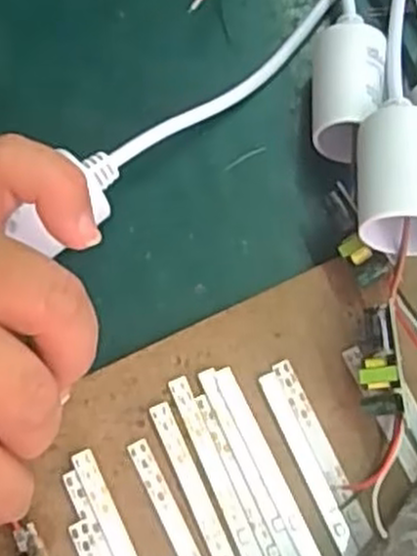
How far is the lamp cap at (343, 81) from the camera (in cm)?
27.5
